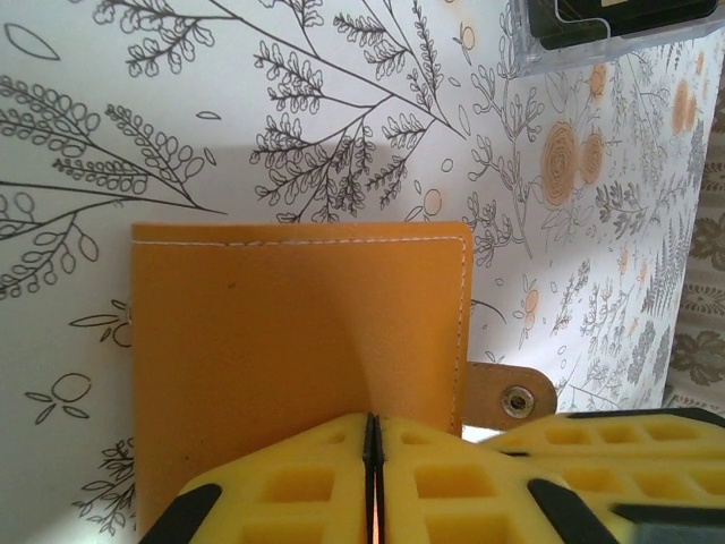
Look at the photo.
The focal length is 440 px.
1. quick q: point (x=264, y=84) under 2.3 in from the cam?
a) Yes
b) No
b
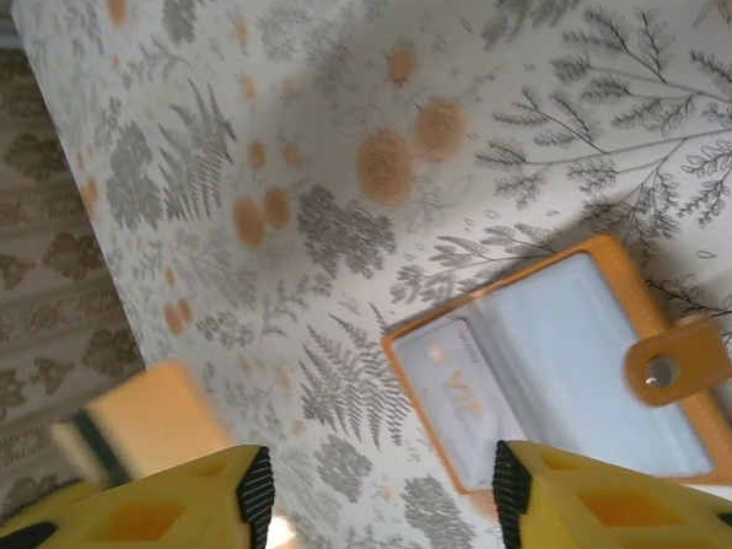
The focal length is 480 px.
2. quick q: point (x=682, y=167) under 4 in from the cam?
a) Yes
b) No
b
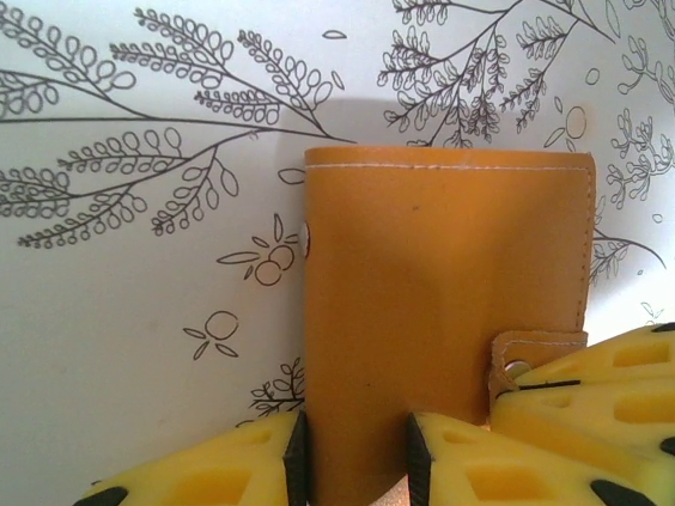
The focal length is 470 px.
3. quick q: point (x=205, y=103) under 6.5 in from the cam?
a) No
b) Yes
b
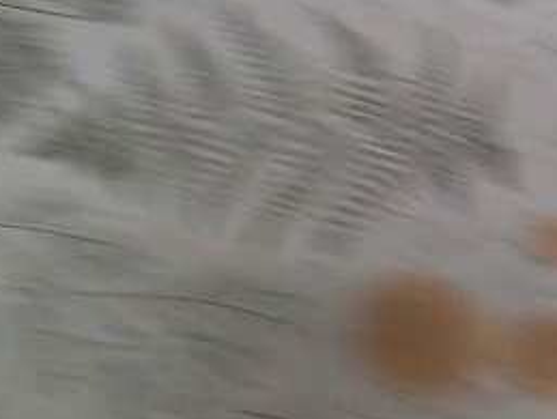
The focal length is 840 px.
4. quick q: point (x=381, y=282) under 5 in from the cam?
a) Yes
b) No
b
